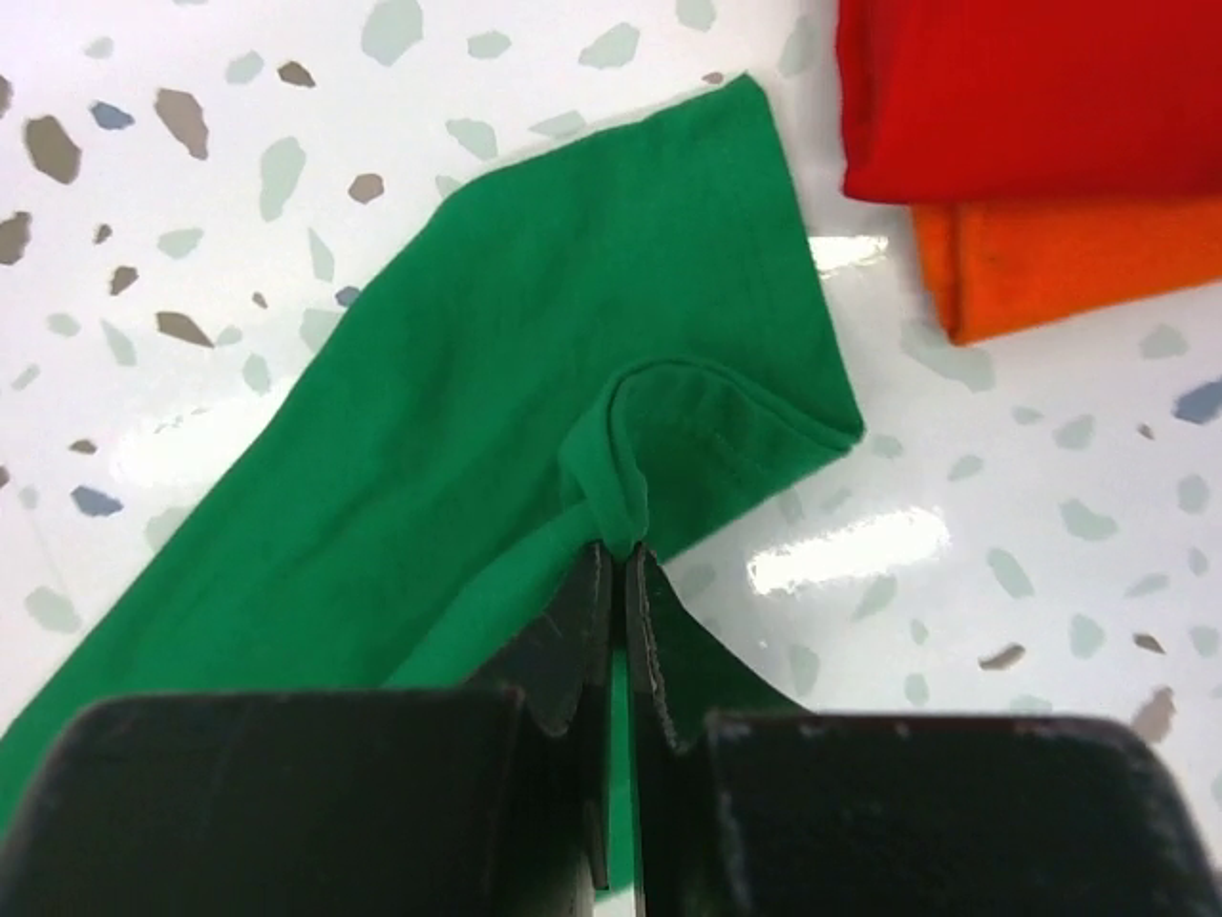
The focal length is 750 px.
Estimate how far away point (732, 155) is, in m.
0.203
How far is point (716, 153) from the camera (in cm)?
20.3
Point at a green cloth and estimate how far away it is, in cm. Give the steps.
Pixel: (596, 354)
Edge pixels: (65, 663), (805, 233)
Apparent size = √((805 − 65)² + (663 − 233)²) = 856 px
Physical size ≈ 26.9 cm
Depth = focal length × physical size / apparent size = 750 × 26.9 / 856 = 23.6 cm
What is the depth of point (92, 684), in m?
0.243
